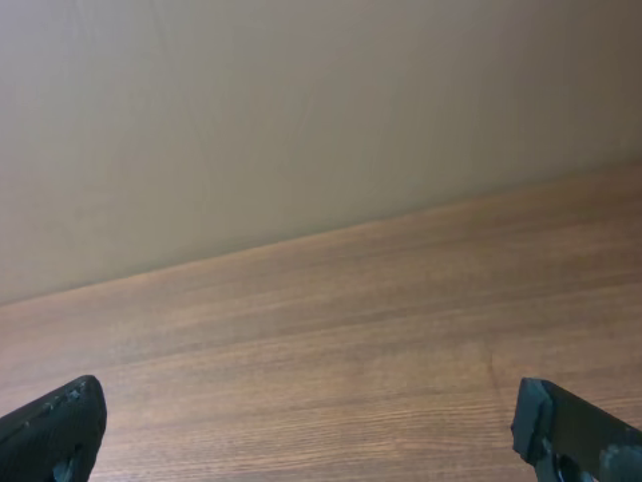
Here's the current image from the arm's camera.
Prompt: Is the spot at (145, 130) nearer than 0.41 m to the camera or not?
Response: No.

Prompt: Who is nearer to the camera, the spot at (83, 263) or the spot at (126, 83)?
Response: the spot at (126, 83)

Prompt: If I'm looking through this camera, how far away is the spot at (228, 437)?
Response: About 0.343 m from the camera.

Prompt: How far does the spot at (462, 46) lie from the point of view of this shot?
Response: Roughly 0.532 m from the viewpoint.

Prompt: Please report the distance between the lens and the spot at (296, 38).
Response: It's 0.539 m away.

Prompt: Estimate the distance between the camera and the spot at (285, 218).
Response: I'd estimate 0.654 m.

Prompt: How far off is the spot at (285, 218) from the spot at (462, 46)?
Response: Looks like 0.330 m.

